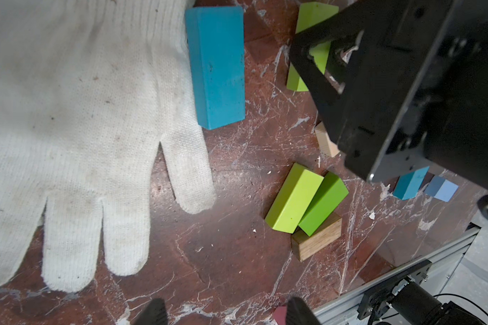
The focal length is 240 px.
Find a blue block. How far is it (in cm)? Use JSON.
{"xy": [215, 25], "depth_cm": 12.6}
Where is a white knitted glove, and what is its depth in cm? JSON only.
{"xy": [66, 94], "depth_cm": 11.8}
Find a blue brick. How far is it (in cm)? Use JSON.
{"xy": [441, 189], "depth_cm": 35.0}
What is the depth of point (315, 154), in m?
0.225
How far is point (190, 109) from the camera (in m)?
0.151
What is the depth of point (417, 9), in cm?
7.1
